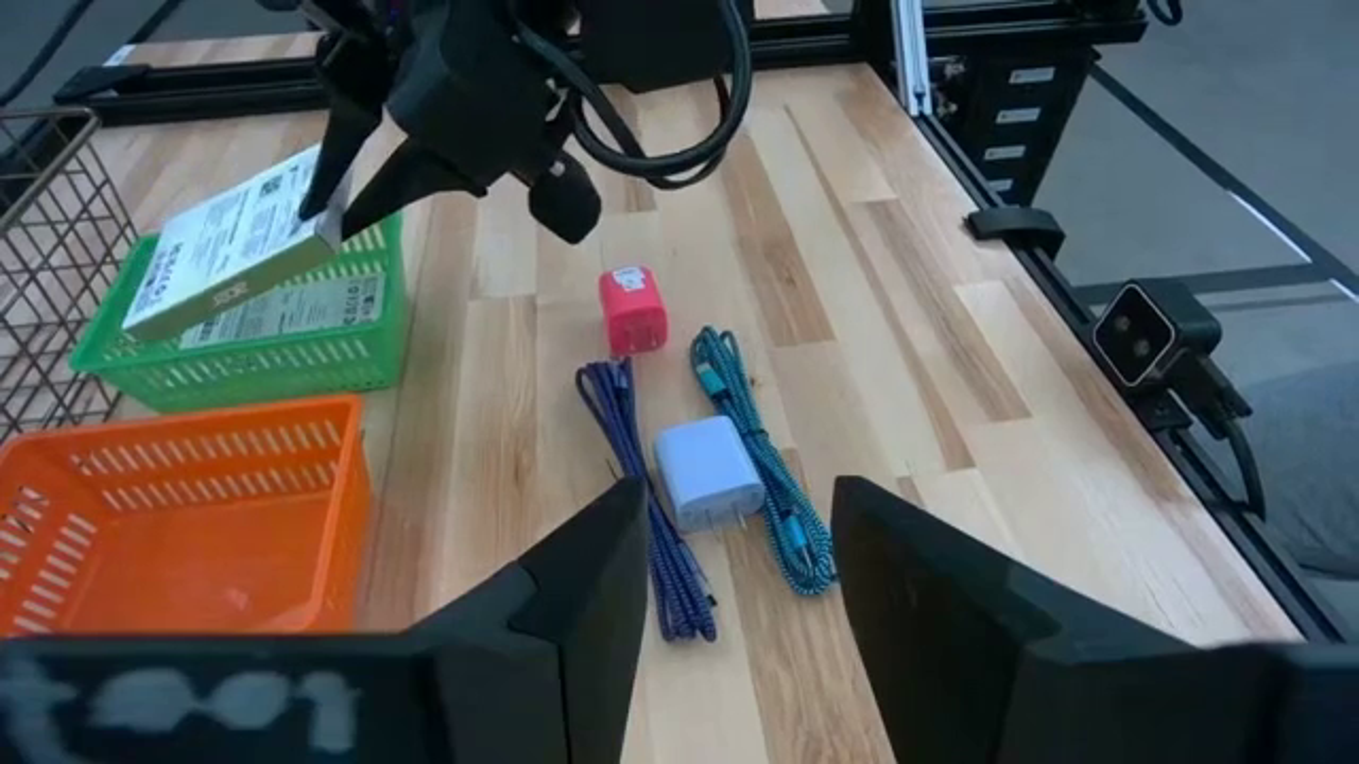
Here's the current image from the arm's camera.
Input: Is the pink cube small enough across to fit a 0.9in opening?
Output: No
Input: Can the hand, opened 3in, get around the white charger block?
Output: Yes
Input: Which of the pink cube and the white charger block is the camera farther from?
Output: The pink cube
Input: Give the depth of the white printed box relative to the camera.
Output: 13.1in
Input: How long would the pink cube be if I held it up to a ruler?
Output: 1.9in
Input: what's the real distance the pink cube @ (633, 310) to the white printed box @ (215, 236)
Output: 8.2in
